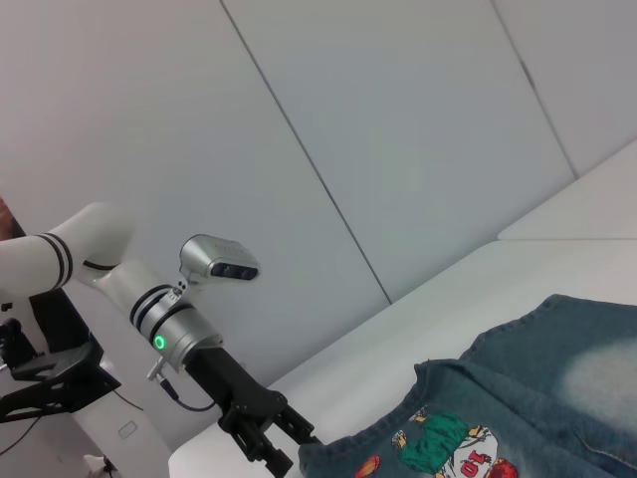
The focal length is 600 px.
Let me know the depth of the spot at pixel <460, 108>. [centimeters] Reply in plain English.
Measured from the camera, the spot at pixel <460, 108> is 97.0 centimetres away.
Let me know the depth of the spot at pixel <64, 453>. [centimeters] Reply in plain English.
Measured from the camera, the spot at pixel <64, 453> is 222.7 centimetres away.
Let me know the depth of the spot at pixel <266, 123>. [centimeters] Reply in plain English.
Measured from the camera, the spot at pixel <266, 123> is 89.9 centimetres away.
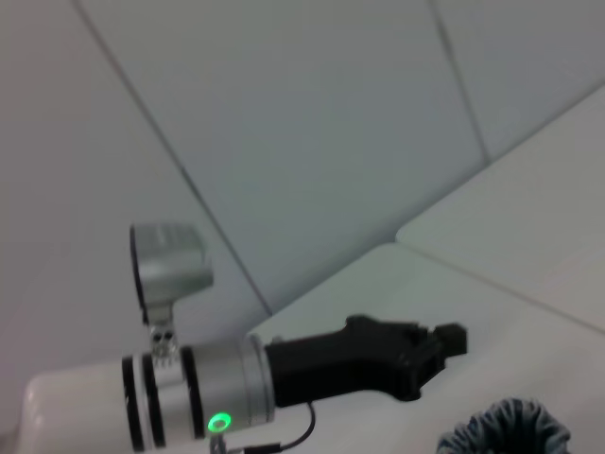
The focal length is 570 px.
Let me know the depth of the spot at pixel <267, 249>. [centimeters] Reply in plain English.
Measured from the camera, the spot at pixel <267, 249> is 75.7 centimetres away.
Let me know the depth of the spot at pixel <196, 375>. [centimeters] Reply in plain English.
Measured from the camera, the spot at pixel <196, 375> is 33.0 centimetres away.
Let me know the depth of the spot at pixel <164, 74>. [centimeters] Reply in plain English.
Measured from the camera, the spot at pixel <164, 74> is 64.2 centimetres away.
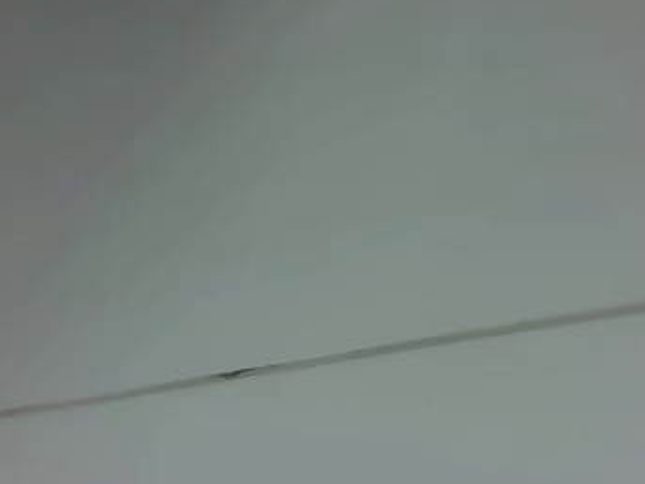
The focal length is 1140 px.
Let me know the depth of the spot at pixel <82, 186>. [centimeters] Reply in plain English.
Measured from the camera, the spot at pixel <82, 186> is 63.5 centimetres away.
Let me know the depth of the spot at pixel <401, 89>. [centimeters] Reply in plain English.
Measured from the camera, the spot at pixel <401, 89> is 57.0 centimetres away.
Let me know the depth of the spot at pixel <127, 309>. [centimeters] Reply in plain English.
Measured from the camera, the spot at pixel <127, 309> is 51.3 centimetres away.
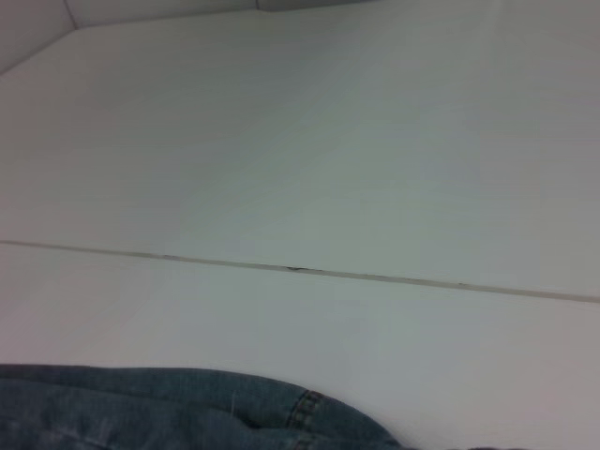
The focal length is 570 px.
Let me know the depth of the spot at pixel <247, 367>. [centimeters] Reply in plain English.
Measured from the camera, the spot at pixel <247, 367> is 34.7 centimetres away.
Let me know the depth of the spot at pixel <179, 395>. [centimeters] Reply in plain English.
Measured from the camera, the spot at pixel <179, 395> is 32.3 centimetres away.
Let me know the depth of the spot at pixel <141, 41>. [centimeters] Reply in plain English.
Measured from the camera, the spot at pixel <141, 41> is 93.4 centimetres away.
